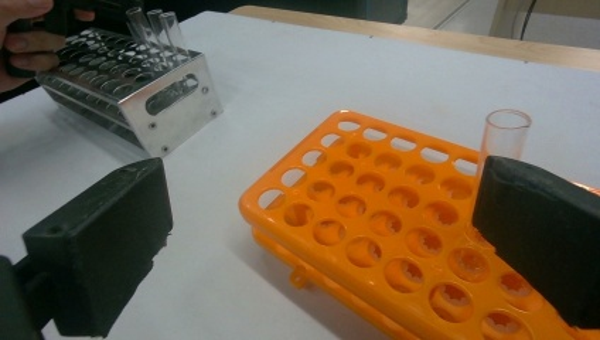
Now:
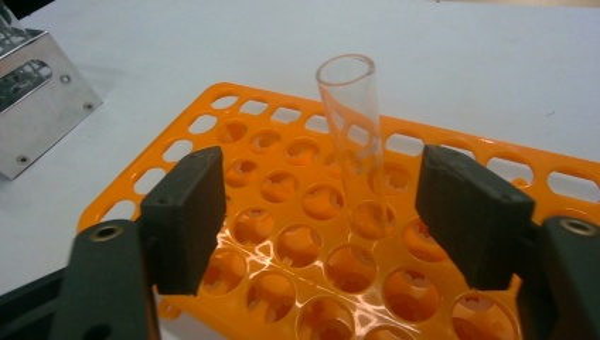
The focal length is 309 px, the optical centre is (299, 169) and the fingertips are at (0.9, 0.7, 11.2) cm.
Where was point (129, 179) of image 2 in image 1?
[278, 174]
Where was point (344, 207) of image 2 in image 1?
[460, 220]
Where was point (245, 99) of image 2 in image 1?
[366, 126]
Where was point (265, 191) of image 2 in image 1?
[391, 200]
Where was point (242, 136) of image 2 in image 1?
[368, 155]
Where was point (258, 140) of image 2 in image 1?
[379, 160]
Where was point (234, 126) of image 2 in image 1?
[358, 146]
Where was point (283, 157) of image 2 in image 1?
[405, 176]
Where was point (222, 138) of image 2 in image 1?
[350, 153]
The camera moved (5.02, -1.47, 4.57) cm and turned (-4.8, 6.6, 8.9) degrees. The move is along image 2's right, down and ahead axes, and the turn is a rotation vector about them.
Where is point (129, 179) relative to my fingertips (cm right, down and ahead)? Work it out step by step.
Match in image 1: (278, 174)
Lens distortion: small
Corrected for the turn = (278, 174) rotated by (4.8, -6.6, -8.9) degrees = (241, 154)
Disparity in x = 241 - 129 = 112 px
Pixels from centre = 241 - 299 = -58 px
Depth = (focal length · move right - pixels from centre · move ahead) / disparity = (309 · 5.02 - (-58) · 4.57) / 112 = (1551.18 - (-265.06)) / 112 = 1816.24 / 112 = 16.2 cm
Right of the camera = (x - centre x) · depth / focal length = (129 - 299) · 16.2 / 309 = -8.9 cm
Down from the camera = (y - centre y) · depth / focal length = (179 - 169) · 16.2 / 309 = 0.5 cm
Offset = (right, down, depth) - fingertips = (-8.9, 0.5, 16.2) - (0.9, 0.7, 11.2) = (-9.8, -0.2, 5.0) cm
Would the fingertips close on that exact spot? no
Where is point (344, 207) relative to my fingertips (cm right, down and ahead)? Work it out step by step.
Match in image 1: (460, 220)
Lens distortion: small
Corrected for the turn = (460, 220) rotated by (4.8, -6.6, -8.9) degrees = (420, 171)
Disparity in x = 420 - 344 = 76 px
Pixels from centre = 420 - 299 = 121 px
Depth = (focal length · move right - pixels from centre · move ahead) / disparity = (309 · 5.02 - 121 · 4.57) / 76 = (1551.18 - 552.97) / 76 = 998.21 / 76 = 13.1 cm
Right of the camera = (x - centre x) · depth / focal length = (344 - 299) · 13.1 / 309 = 1.9 cm
Down from the camera = (y - centre y) · depth / focal length = (207 - 169) · 13.1 / 309 = 1.6 cm
Offset = (right, down, depth) - fingertips = (1.9, 1.6, 13.1) - (0.9, 0.7, 11.2) = (1.0, 0.9, 1.9) cm
Would the fingertips close on that exact spot? maybe
